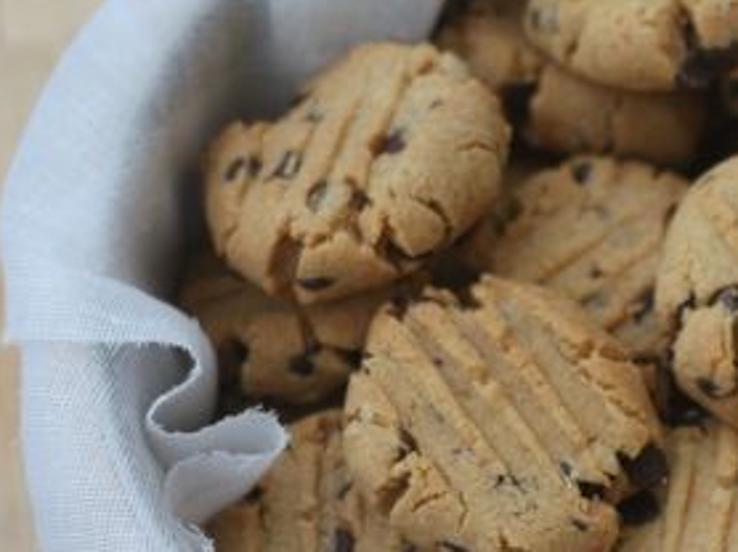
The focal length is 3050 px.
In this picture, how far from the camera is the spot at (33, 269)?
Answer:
20.8in
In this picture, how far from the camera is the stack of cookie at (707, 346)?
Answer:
20.5in
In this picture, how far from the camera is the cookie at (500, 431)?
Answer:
20.5in
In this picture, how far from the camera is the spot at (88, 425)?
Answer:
20.2in
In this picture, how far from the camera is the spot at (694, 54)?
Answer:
21.6in
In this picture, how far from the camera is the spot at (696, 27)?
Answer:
21.5in
